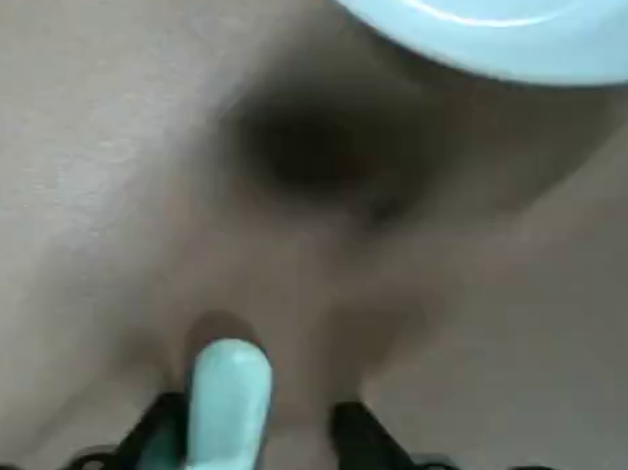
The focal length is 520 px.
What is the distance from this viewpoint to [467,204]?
137 mm

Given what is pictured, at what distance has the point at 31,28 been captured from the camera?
13.4cm

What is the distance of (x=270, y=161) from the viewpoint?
137mm

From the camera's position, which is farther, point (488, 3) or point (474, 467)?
point (474, 467)

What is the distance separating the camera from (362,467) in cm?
11.4

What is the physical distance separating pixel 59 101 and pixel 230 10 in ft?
0.170

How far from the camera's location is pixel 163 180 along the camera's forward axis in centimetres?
14.0

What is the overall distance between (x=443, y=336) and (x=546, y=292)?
3.0cm

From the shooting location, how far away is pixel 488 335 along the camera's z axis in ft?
0.469

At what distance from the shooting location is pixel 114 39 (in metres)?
0.133

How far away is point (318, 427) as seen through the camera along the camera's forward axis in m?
0.150

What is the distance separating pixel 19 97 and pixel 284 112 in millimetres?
72

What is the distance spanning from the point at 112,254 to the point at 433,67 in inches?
3.89

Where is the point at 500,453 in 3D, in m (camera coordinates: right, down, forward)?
(0.054, 0.063, 0.149)

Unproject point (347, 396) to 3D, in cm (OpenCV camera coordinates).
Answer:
(0.9, 4.6, 14.8)

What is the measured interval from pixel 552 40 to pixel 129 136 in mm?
106

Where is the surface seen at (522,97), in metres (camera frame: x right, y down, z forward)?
(0.051, -0.034, 0.131)

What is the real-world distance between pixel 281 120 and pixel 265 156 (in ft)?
0.033

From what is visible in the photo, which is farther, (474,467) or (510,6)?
(474,467)

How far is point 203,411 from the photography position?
14.2 centimetres
